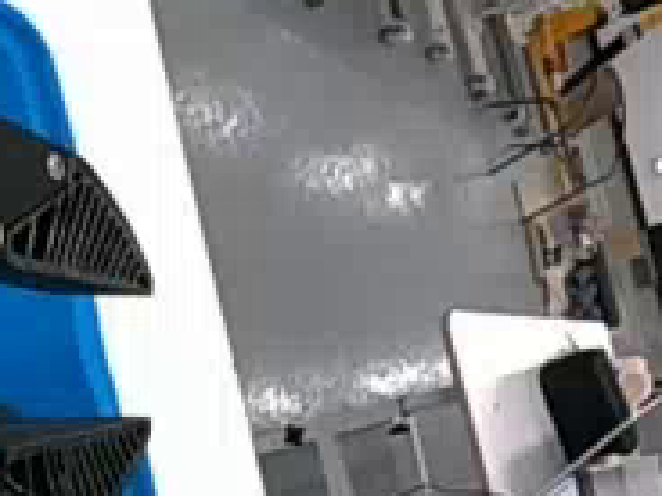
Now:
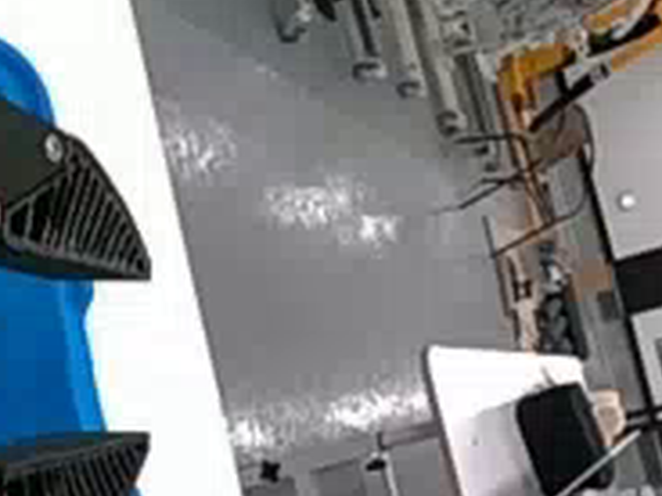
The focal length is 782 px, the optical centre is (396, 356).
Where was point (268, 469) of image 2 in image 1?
[292, 433]
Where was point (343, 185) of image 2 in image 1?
[370, 152]
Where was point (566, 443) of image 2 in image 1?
[590, 408]
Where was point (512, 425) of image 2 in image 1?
[535, 390]
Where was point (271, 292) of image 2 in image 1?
[297, 260]
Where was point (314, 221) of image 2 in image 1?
[340, 188]
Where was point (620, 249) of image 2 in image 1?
[654, 215]
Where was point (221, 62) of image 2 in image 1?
[245, 28]
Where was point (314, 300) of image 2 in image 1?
[341, 267]
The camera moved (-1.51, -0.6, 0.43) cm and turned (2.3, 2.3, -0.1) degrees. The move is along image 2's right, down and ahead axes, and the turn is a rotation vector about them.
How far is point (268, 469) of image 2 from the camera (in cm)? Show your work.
In image 1: (292, 433)
Lens distortion: small
Without the rotation = (292, 433) rotated by (-2.3, -2.3, 0.1) degrees = (259, 465)
Parallax in x = 259 − 268 = -9 px, too small to triangulate
Estimated depth ≈ 137.3 cm
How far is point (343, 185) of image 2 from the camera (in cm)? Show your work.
In image 1: (370, 152)
Lens distortion: small
Without the rotation = (370, 152) rotated by (-2.3, -2.3, 0.1) degrees = (339, 185)
Parallax in x = 339 − 343 = -4 px, too small to triangulate
Estimated depth ≈ 292.7 cm
